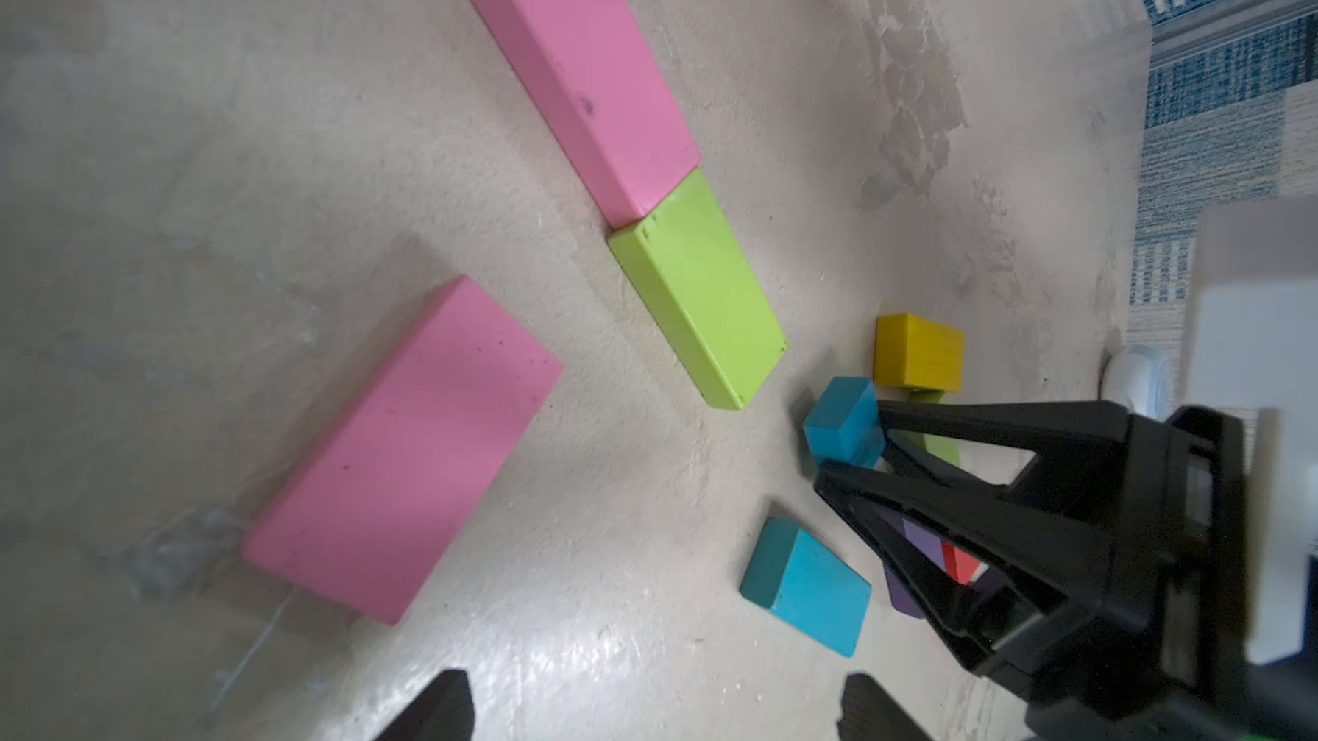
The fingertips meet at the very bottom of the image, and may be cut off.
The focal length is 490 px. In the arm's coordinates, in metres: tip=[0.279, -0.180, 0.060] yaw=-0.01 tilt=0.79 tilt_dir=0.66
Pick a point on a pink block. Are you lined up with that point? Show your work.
Pink block: at (605, 89)
Going straight down, the gripper lands at: (562, 624)
Error right in the picture ≈ 0.001 m
Error up in the picture ≈ 0.120 m
Picture right, in the arm's axes = (cos(yaw), sin(yaw)) = (cos(-0.01), sin(-0.01)) = (1.000, -0.010)
Picture up, in the arm's axes = (-sin(yaw), cos(yaw)) = (0.010, 1.000)
Move = error right · picture right + error up · picture up = 0.001 · (1.000, -0.010) + 0.120 · (0.010, 1.000) = (0.002, 0.120) m
Target = tip + move = (0.279, -0.180) + (0.002, 0.120) = (0.281, -0.060) m
Distance to move = √(0.002² + 0.120²) = 0.120 m
Lined up (within 0.02 m)? 0.120 ≥ 0.02, so no
